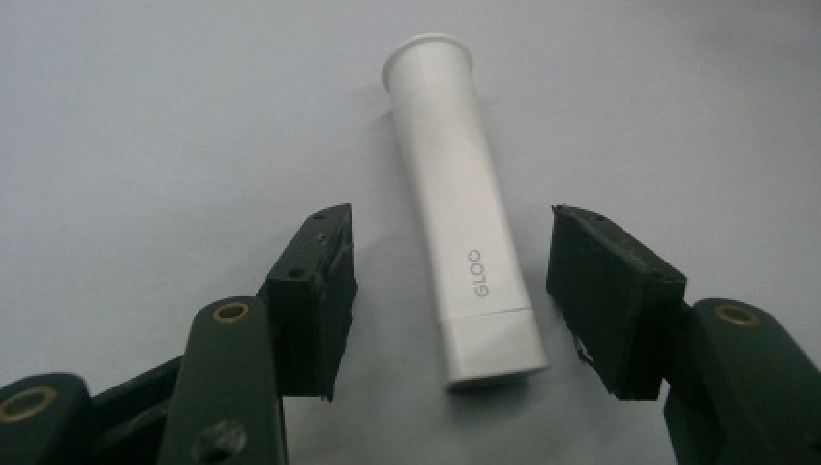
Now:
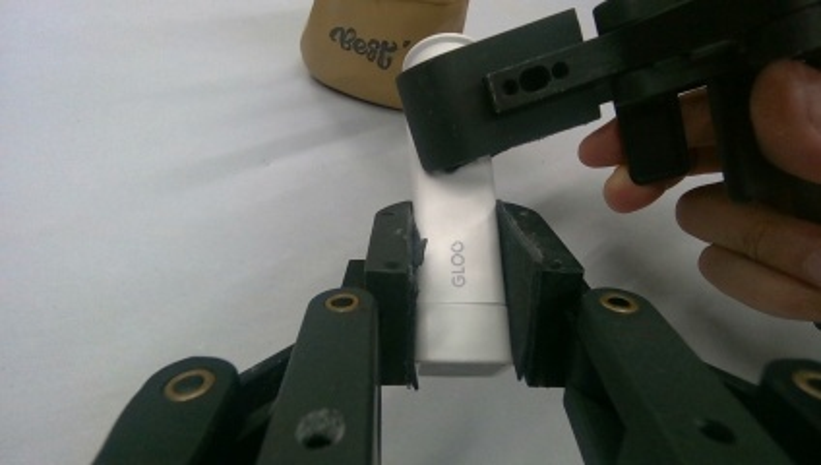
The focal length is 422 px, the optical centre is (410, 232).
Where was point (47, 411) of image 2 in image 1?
[351, 119]
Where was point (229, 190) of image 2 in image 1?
out of view
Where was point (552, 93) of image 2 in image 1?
moved
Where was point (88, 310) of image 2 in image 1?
[357, 54]
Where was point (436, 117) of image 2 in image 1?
moved
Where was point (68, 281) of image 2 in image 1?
[335, 34]
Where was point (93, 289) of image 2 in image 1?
[356, 40]
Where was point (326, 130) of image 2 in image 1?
out of view
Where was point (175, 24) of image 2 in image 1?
out of view
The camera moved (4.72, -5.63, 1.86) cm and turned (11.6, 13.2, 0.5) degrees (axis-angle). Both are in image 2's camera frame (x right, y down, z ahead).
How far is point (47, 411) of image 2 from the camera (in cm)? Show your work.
Match in image 1: (351, 119)
Lens distortion: small
With the camera's turn undone = (351, 119) rotated by (-11.6, -13.2, -0.5) degrees = (250, 204)
Parallax in y = 204 - 411 = -207 px
Pixels from centre = 204 - 232 = -28 px
Depth = (focal length × move down - pixels from centre × move ahead) / parallax = (422 × (-5.63) - (-28) × 1.86) / (-207) = (-2375.86 - (-52.08)) / (-207) = -2323.78 / (-207) = 11.2 cm
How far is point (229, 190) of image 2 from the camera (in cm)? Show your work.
Match in image 1: out of view, so can't triangulate
Depth ≈ 17.1 cm
